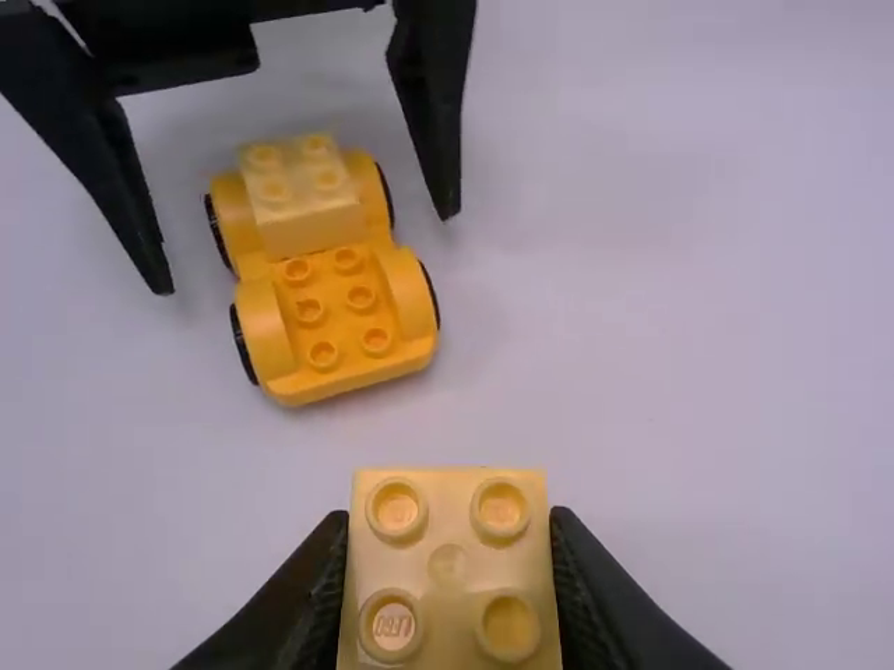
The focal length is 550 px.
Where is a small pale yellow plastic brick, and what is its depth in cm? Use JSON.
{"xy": [449, 575], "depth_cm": 8.3}
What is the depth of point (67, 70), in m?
0.14
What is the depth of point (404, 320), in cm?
16.4
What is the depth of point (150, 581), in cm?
14.7
